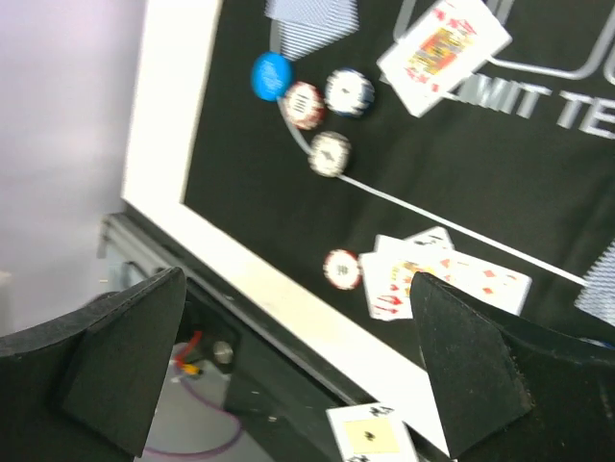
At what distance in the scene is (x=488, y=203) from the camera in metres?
0.292

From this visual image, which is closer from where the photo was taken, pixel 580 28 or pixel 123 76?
pixel 580 28

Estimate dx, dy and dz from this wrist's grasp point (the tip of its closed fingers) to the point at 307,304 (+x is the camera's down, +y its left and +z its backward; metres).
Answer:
(0.063, -0.006, -0.266)

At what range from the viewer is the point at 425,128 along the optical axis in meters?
0.318

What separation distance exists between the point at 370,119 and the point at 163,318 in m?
0.281

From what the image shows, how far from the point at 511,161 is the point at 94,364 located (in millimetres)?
291

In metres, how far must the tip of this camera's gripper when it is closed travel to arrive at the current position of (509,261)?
0.208

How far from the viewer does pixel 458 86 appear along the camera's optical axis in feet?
0.978

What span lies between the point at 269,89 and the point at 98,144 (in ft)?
1.254

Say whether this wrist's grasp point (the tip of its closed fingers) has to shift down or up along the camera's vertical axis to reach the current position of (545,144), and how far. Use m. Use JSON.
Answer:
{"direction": "up", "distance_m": 0.079}

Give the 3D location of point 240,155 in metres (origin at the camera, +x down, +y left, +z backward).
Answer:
(-0.091, 0.079, -0.463)

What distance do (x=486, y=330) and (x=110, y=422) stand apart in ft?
0.307

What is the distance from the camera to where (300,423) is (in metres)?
0.437

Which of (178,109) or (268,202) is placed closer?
(268,202)

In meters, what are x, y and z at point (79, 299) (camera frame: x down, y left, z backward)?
(0.136, 0.440, -0.730)

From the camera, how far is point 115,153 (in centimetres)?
66.5

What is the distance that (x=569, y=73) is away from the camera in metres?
0.253

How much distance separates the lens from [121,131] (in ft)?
2.154

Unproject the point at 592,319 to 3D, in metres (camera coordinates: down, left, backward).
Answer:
(0.061, -0.196, -0.255)

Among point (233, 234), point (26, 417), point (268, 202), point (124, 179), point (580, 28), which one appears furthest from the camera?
point (124, 179)

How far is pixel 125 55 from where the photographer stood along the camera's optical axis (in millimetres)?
608

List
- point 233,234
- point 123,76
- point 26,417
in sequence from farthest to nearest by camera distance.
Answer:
point 123,76 > point 233,234 > point 26,417

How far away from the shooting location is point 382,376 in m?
0.364

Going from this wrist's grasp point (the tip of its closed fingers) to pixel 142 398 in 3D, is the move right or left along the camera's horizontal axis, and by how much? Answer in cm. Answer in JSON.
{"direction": "left", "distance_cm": 4.5}

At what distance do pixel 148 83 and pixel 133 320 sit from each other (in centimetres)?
57.2

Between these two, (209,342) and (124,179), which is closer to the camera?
(209,342)

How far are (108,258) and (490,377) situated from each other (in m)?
0.755
